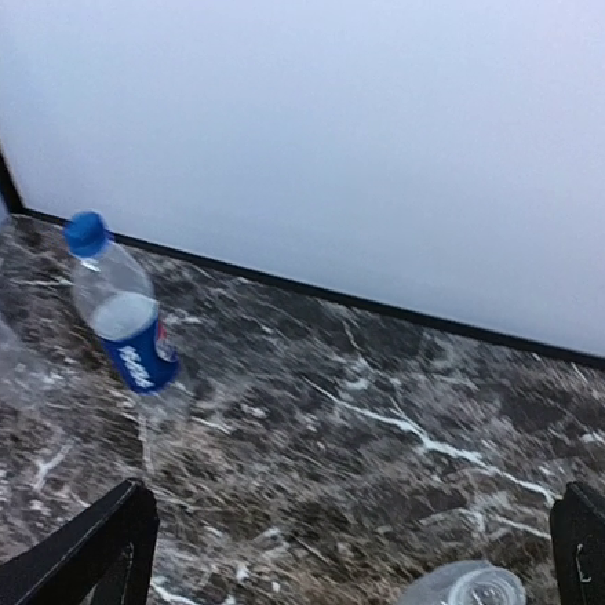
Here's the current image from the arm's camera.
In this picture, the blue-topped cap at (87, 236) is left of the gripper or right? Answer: left
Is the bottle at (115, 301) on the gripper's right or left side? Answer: left
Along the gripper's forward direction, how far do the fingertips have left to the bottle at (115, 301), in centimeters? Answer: 22 centimeters
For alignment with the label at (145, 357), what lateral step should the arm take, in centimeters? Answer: 18 centimeters left
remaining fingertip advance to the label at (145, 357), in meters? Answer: 0.24 meters
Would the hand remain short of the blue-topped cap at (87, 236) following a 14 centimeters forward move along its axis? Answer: yes
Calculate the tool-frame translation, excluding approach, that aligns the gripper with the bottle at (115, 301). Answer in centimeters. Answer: 18 centimeters left; 7 centimeters down
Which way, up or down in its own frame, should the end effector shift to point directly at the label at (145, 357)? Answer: down
